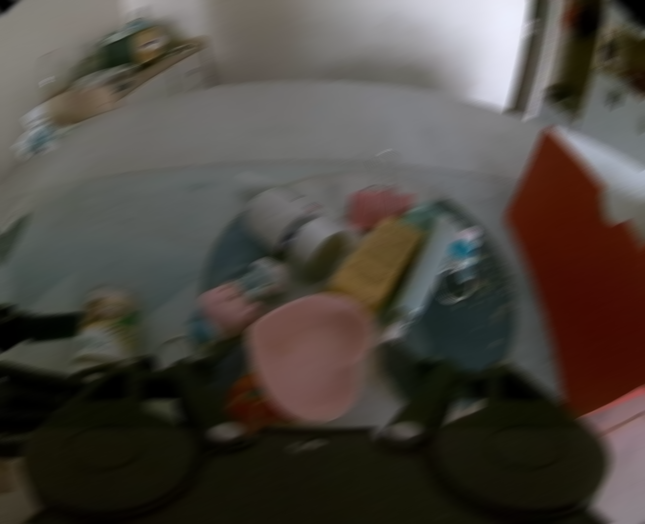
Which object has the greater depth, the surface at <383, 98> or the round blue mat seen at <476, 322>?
The surface at <383, 98>.
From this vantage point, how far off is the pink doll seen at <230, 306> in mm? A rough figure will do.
Around 165 mm.
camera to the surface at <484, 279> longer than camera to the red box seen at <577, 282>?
Yep.
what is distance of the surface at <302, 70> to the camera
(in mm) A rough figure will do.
Around 927 mm.
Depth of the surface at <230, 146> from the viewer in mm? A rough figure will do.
Around 336 mm.
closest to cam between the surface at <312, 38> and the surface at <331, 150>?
The surface at <331, 150>.
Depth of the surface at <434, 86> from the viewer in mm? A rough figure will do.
Around 937 mm.
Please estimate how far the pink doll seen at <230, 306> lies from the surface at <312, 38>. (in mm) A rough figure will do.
Around 1085 mm.
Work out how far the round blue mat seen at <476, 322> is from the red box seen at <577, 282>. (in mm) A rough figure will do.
Around 80 mm.
